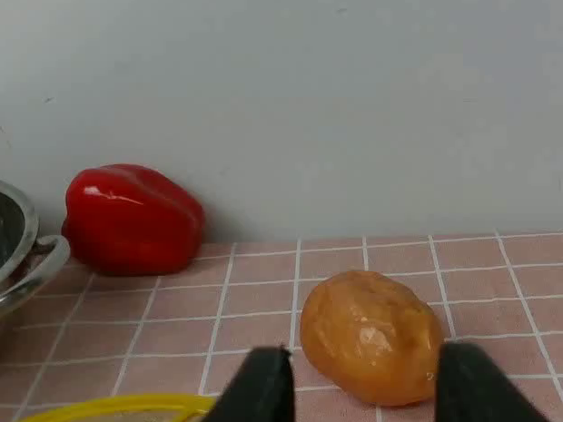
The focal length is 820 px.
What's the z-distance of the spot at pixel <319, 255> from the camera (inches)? 23.8 in.
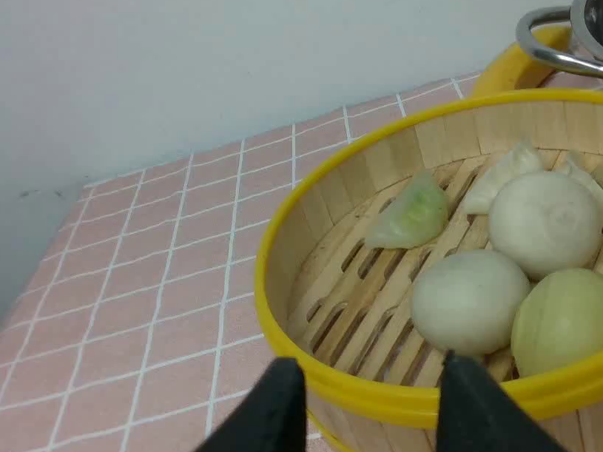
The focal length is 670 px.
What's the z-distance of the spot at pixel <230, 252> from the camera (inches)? 17.8 in.
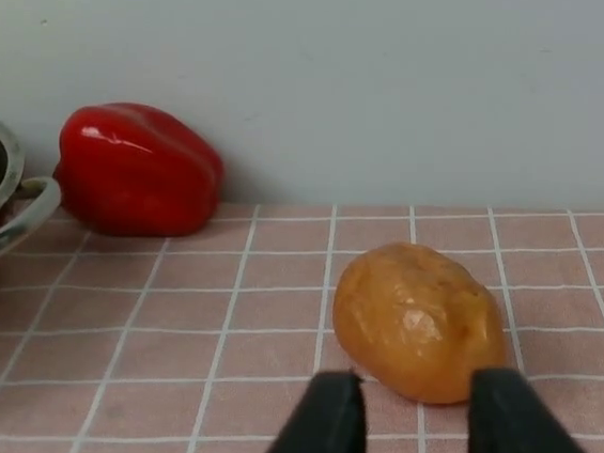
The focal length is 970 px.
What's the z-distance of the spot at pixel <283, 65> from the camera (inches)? 22.9 in.
